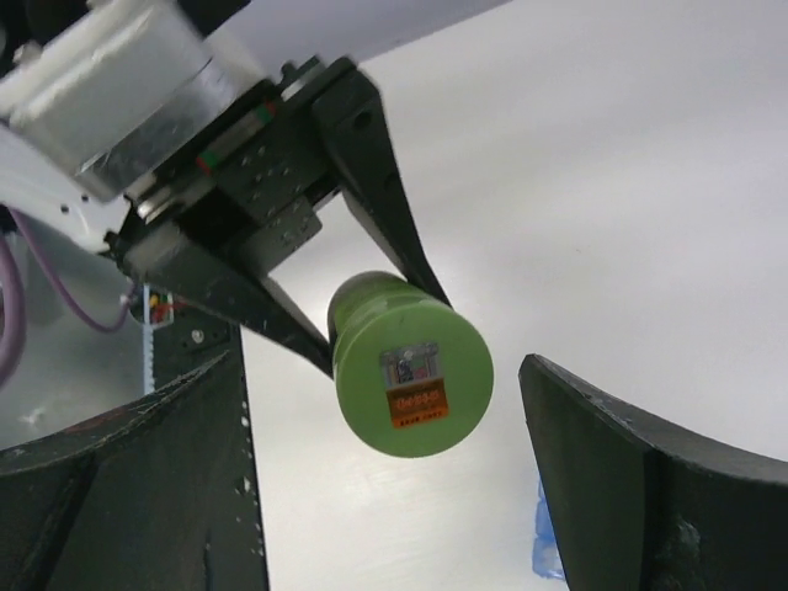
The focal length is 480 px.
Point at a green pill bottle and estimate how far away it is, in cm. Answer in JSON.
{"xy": [411, 362], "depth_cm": 14.4}
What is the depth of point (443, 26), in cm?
65.3
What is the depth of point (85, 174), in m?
0.10
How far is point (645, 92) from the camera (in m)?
0.53
